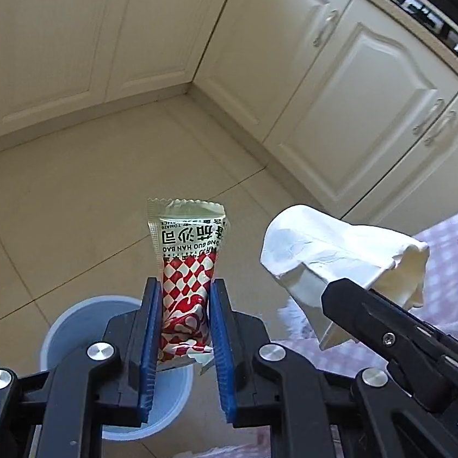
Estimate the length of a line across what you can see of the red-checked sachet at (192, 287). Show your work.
Actual size ≈ 5.7 cm
Opposite edges: (186, 199), (197, 348)
Apparent size = √((197 - 186)² + (348 - 199)²) = 149 px
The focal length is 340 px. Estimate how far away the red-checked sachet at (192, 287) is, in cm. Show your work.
Distance from the camera = focal length × actual size / apparent size = 340 × 5.7 / 149 = 13.0 cm
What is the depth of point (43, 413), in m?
0.06
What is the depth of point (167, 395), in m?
0.53
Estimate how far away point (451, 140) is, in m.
0.71
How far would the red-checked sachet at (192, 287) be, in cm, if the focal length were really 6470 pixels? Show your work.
Distance from the camera = focal length × actual size / apparent size = 6470 × 5.7 / 149 = 247.5 cm
